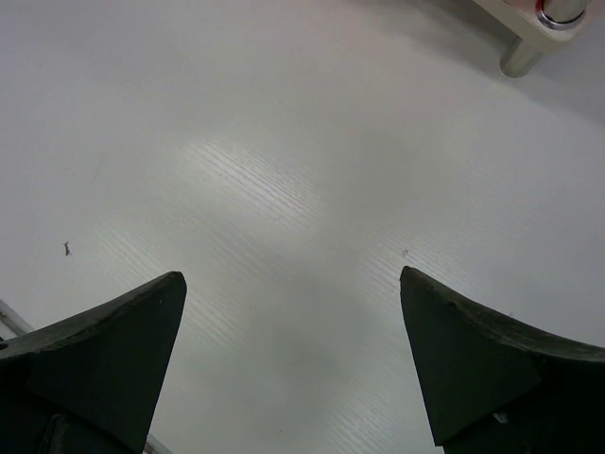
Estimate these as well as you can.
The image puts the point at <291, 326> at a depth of 29.8 centimeters.
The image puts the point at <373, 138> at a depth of 31.2 centimeters.
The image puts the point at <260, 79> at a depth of 33.1 centimeters.
